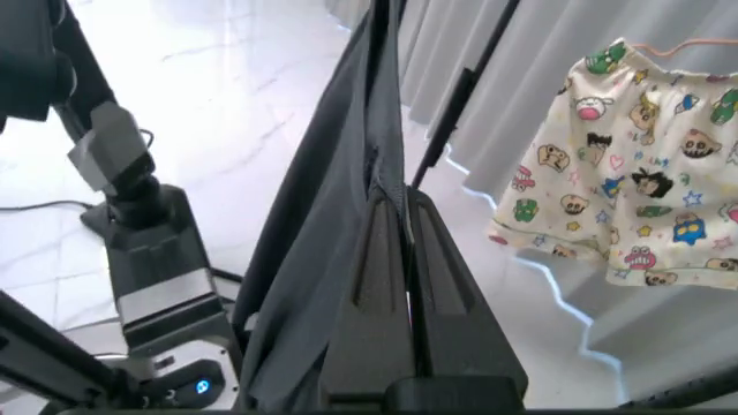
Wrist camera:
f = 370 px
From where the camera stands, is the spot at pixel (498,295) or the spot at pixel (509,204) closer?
The spot at pixel (509,204)
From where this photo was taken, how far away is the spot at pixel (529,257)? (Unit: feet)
Around 5.0 feet
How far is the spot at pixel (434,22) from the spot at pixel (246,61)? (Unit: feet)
Around 3.3 feet
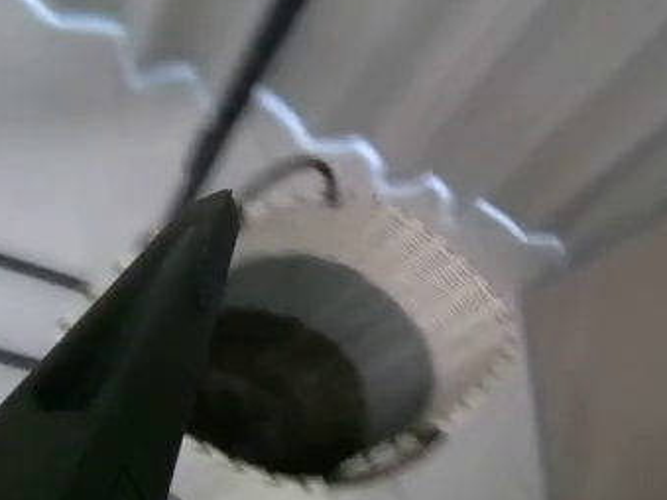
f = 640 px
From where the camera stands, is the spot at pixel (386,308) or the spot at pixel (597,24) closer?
The spot at pixel (386,308)
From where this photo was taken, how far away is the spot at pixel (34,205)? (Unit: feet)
Around 3.6 feet
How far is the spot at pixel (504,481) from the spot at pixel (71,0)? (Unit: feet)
Around 4.1 feet
